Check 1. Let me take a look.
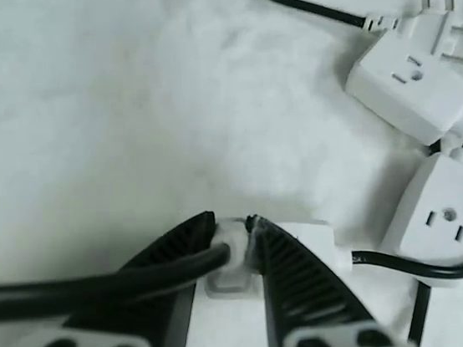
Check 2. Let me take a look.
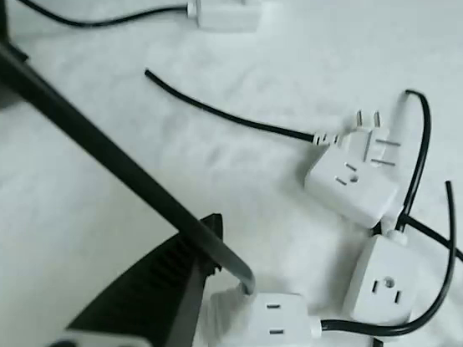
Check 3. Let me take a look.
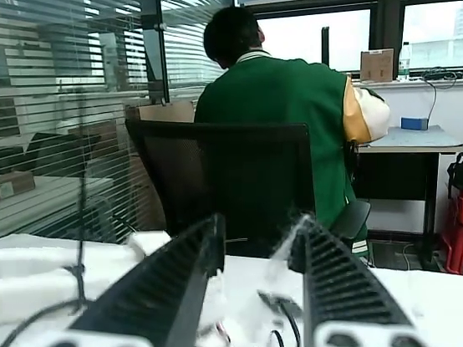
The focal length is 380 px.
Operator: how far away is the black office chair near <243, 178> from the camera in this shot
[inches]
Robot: 31.5 in
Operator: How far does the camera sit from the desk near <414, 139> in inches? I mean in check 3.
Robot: 56.1 in
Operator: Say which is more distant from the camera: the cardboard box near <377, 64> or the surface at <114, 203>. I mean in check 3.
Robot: the cardboard box near <377, 64>
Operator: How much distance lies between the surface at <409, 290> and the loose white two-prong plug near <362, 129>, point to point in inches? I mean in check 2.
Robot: 4.1 in
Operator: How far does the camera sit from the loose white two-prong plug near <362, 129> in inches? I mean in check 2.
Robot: 9.9 in
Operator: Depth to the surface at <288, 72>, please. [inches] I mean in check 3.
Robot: 35.3 in
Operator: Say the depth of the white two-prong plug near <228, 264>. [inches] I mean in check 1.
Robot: 4.7 in
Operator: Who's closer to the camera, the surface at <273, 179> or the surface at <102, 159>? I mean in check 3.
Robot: the surface at <273, 179>
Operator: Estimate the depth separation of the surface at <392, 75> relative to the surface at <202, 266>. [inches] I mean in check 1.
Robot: 2.3 in
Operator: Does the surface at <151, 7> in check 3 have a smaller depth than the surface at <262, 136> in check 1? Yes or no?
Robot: no
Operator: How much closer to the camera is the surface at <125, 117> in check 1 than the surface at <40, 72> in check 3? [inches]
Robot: 36.2 in
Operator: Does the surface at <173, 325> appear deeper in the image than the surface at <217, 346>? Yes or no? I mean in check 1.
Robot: no
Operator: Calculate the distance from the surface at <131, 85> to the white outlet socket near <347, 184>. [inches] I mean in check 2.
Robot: 6.3 in
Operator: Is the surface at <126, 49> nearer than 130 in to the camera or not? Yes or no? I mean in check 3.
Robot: yes
